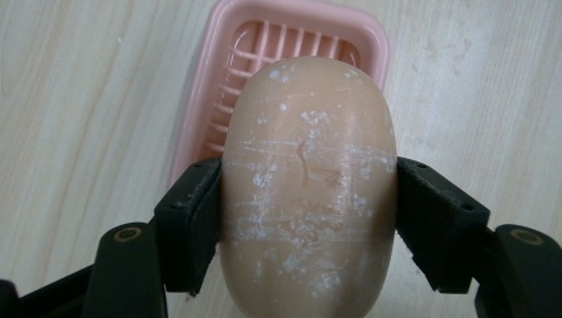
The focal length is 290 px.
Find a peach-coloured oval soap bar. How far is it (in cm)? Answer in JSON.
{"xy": [309, 188], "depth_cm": 7.7}
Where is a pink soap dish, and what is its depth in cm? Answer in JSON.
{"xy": [263, 31], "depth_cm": 15.2}
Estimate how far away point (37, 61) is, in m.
0.163
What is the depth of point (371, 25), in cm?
13.7
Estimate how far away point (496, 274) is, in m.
0.062
